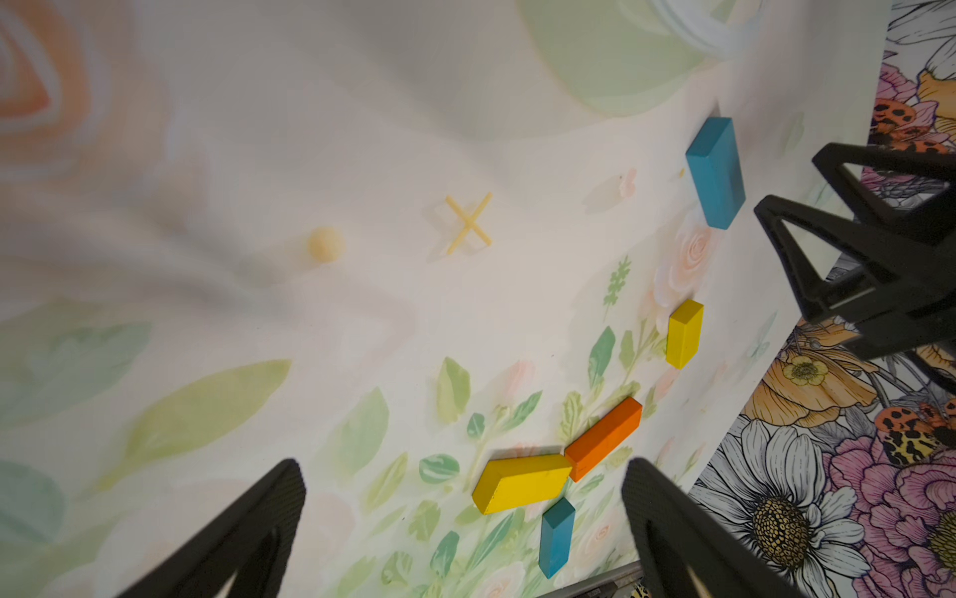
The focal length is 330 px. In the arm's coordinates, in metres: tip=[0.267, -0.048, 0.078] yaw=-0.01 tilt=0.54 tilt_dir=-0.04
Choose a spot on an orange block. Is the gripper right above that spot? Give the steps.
Orange block: at (599, 441)
Where the gripper would land: (386, 342)
Error right in the picture ≈ 0.167 m
Error up in the picture ≈ -0.153 m
Picture right, in the arm's axes = (cos(yaw), sin(yaw)) = (cos(-0.01), sin(-0.01)) = (1.000, -0.010)
Picture up, in the arm's axes = (-sin(yaw), cos(yaw)) = (0.010, 1.000)
Move = error right × picture right + error up × picture up = 0.167 × (1.000, -0.010) + (-0.153) × (0.010, 1.000) = (0.165, -0.155) m
Target = tip + move = (0.267, -0.048) + (0.165, -0.155) = (0.432, -0.203) m
Length of the move = √(0.165² + (-0.155)²) = 0.226 m
Lined up (within 0.02 m)? 0.226 ≥ 0.02, so no
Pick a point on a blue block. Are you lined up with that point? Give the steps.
Blue block: at (712, 154)
Where the gripper would land: (386, 342)
Error right in the picture ≈ 0.229 m
Error up in the picture ≈ 0.058 m
Picture right, in the arm's axes = (cos(yaw), sin(yaw)) = (cos(-0.01), sin(-0.01)) = (1.000, -0.010)
Picture up, in the arm's axes = (-sin(yaw), cos(yaw)) = (0.010, 1.000)
Move = error right × picture right + error up × picture up = 0.229 × (1.000, -0.010) + 0.058 × (0.010, 1.000) = (0.230, 0.056) m
Target = tip + move = (0.267, -0.048) + (0.230, 0.056) = (0.497, 0.008) m
Length of the move = √(0.230² + 0.056²) = 0.237 m
Lined up (within 0.02 m)? 0.237 ≥ 0.02, so no
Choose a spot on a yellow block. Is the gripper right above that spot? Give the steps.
Yellow block: at (523, 480)
Where the gripper would land: (386, 342)
Error right in the picture ≈ 0.078 m
Error up in the picture ≈ -0.133 m
Picture right, in the arm's axes = (cos(yaw), sin(yaw)) = (cos(-0.01), sin(-0.01)) = (1.000, -0.010)
Picture up, in the arm's axes = (-sin(yaw), cos(yaw)) = (0.010, 1.000)
Move = error right × picture right + error up × picture up = 0.078 × (1.000, -0.010) + (-0.133) × (0.010, 1.000) = (0.077, -0.134) m
Target = tip + move = (0.267, -0.048) + (0.077, -0.134) = (0.344, -0.182) m
Length of the move = √(0.077² + (-0.134)²) = 0.155 m
Lined up (within 0.02 m)? 0.155 ≥ 0.02, so no
